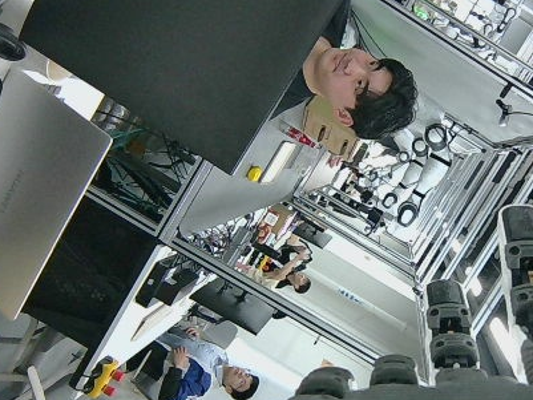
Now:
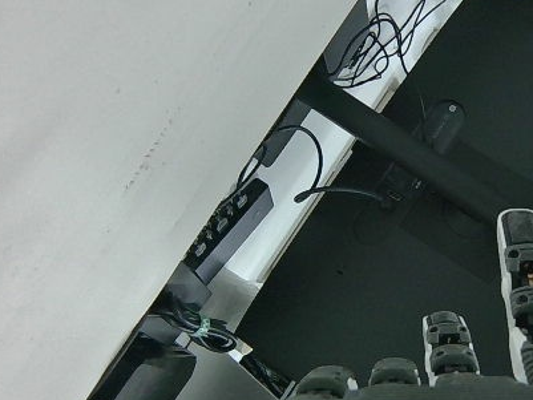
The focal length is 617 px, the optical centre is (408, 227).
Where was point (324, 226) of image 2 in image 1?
out of view
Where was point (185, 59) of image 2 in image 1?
out of view
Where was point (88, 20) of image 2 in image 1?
out of view
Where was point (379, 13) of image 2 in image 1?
out of view
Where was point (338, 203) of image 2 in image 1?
out of view
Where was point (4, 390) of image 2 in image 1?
out of view
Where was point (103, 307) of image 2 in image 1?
out of view
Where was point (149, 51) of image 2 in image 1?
out of view
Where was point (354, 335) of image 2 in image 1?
[129, 29]
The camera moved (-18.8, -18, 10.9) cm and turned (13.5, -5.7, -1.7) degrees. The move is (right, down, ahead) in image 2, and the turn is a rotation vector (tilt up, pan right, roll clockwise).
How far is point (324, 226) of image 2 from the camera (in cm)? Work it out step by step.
Match in image 1: out of view, so can't triangulate
Depth by eye: about 70.8 cm
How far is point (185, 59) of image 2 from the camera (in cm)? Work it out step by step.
Match in image 1: out of view, so can't triangulate
Depth by eye: about 37.9 cm
